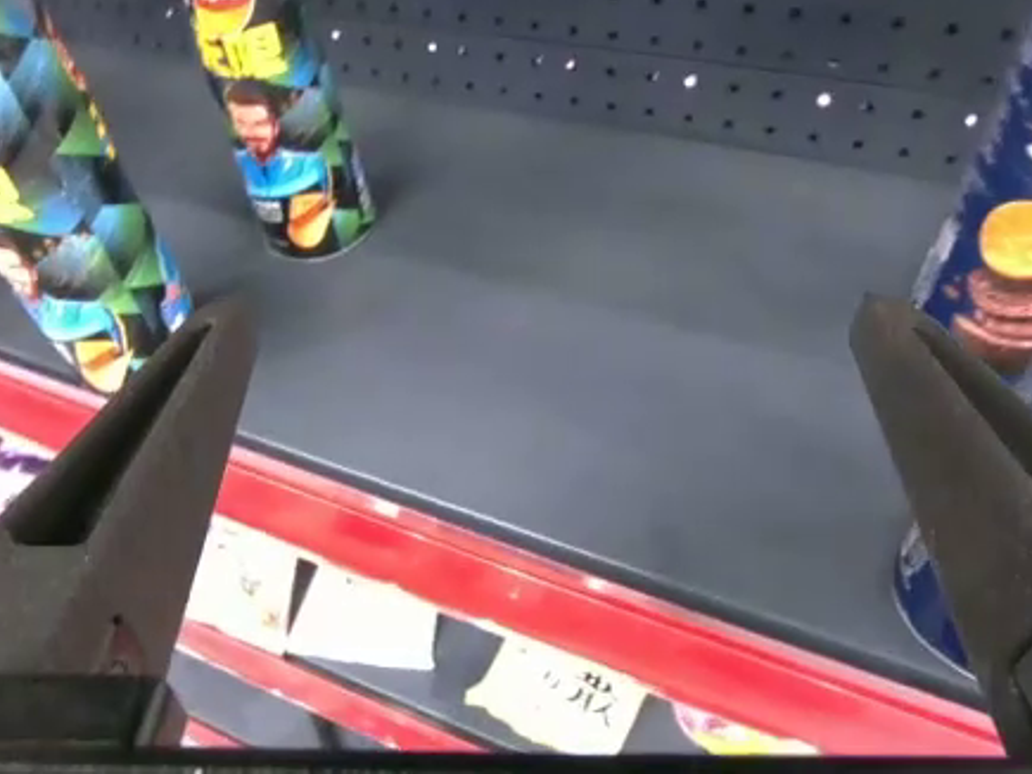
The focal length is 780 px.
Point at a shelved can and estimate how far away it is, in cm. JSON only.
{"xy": [259, 51], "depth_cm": 33.9}
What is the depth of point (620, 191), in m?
0.457
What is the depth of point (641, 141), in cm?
49.0
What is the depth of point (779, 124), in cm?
45.7
